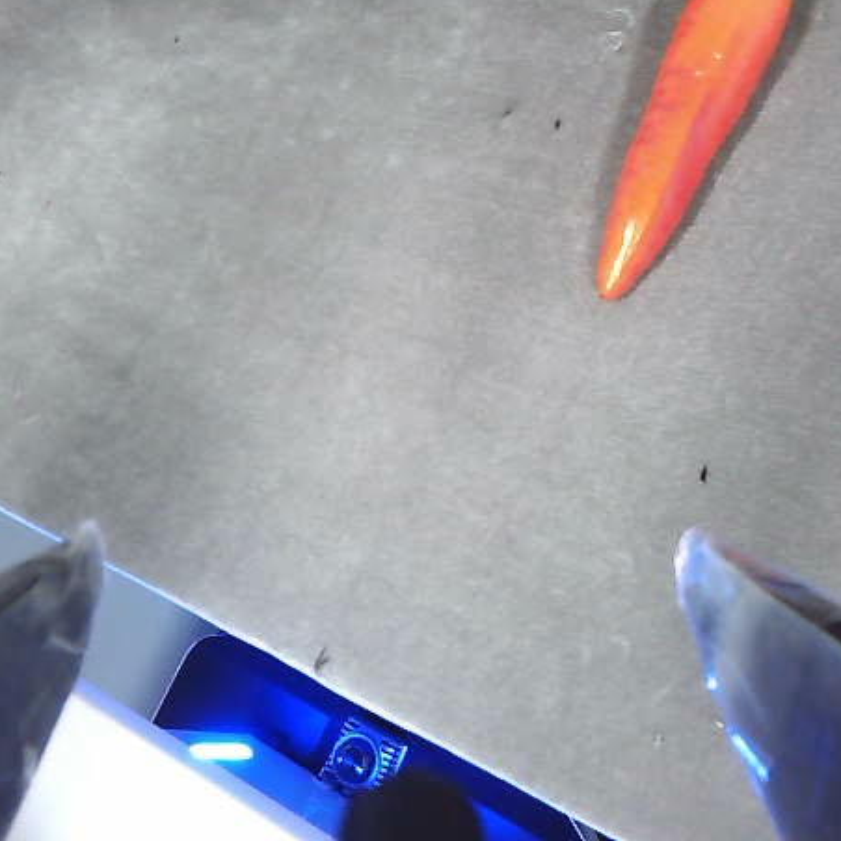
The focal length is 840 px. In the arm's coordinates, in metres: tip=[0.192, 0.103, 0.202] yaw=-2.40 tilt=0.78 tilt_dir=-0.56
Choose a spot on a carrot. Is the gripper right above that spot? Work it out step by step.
Carrot: at (732, 23)
Going straight down, the gripper lands at: (525, 649)
Offset right in the image ≈ 0.093 m
Offset up in the image ≈ 0.225 m
Image right, in the arm's axes = (cos(yaw), sin(yaw)) = (cos(-2.40), sin(-2.40)) = (-0.737, -0.675)
Image up, in the arm's axes = (-sin(yaw), cos(yaw)) = (0.675, -0.737)
Move = offset right · image right + offset up · image up = 0.093 · (-0.737, -0.675) + 0.225 · (0.675, -0.737) = (0.083, -0.229) m
Goal = tip + move = (0.192, 0.103) + (0.083, -0.229) = (0.275, -0.126) m
Distance to move = √(0.083² + (-0.229)²) = 0.244 m
Lined up (within 0.02 m)? 0.244 ≥ 0.02, so no
